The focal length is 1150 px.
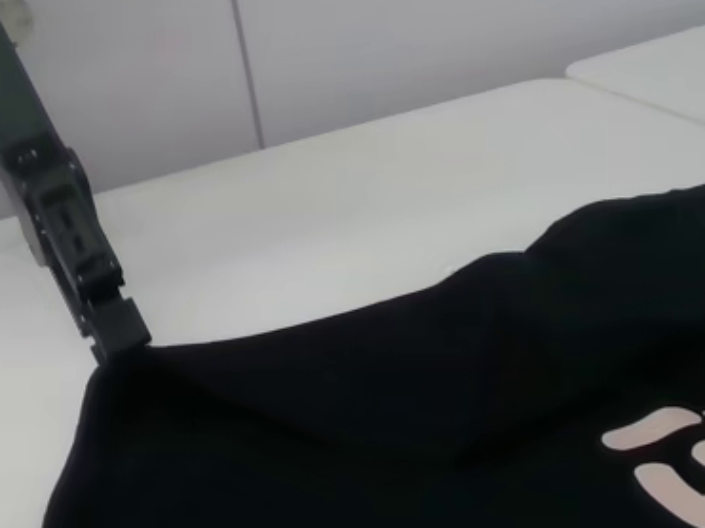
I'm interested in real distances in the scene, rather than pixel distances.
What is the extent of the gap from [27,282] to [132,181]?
21.1 cm

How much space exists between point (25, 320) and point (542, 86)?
0.424m

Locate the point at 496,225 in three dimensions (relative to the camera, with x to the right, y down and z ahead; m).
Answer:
(0.077, -0.021, 0.613)

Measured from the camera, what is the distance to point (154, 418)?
0.464 meters

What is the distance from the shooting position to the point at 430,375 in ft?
1.530

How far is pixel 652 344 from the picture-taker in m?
0.464

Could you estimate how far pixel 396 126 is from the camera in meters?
0.804

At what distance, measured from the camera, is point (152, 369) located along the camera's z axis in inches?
18.97

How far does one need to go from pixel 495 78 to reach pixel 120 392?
0.518 meters

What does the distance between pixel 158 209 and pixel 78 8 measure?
0.169 metres

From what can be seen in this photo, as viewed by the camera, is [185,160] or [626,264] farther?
[185,160]

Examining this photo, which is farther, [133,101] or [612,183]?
[133,101]

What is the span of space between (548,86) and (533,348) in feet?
1.324

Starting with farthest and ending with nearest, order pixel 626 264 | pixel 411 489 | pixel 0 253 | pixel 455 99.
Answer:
1. pixel 455 99
2. pixel 0 253
3. pixel 626 264
4. pixel 411 489

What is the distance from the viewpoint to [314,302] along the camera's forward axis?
557 mm

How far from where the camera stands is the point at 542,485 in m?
0.393

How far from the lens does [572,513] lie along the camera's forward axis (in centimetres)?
37.7

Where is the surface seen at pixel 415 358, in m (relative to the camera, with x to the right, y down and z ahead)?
(0.026, 0.039, 0.480)

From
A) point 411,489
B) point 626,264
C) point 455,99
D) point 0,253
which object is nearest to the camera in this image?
point 411,489

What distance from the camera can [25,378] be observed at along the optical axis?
531mm

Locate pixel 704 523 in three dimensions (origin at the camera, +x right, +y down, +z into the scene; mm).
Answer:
(110, 81, 364)

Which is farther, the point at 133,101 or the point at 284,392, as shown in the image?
the point at 133,101

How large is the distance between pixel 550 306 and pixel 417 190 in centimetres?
18.9
